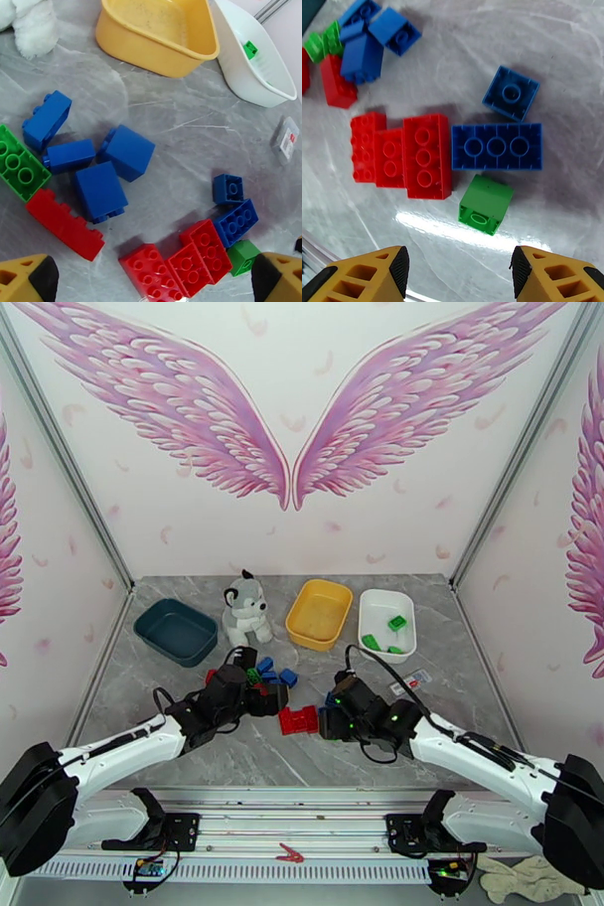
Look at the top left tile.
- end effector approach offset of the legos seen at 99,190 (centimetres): 8
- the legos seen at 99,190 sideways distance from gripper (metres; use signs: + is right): -0.05
